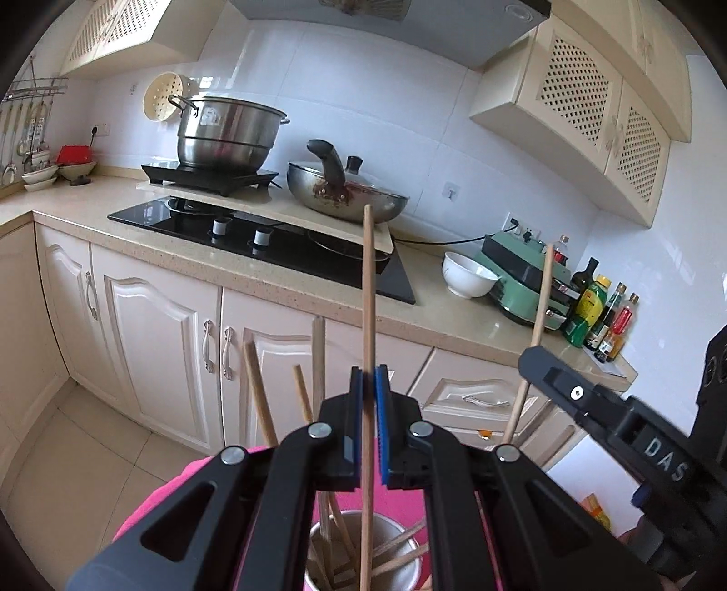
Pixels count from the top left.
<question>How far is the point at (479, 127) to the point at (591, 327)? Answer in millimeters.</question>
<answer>779 mm.</answer>
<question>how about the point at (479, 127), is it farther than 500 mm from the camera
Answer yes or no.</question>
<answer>Yes.</answer>
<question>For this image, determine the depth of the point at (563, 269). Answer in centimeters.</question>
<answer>62.4 cm.</answer>
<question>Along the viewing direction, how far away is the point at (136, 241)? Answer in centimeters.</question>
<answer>40.6 cm.</answer>
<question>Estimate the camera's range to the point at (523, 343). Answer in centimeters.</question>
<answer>58.1 cm.</answer>
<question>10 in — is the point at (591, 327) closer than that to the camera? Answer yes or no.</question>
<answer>No.</answer>
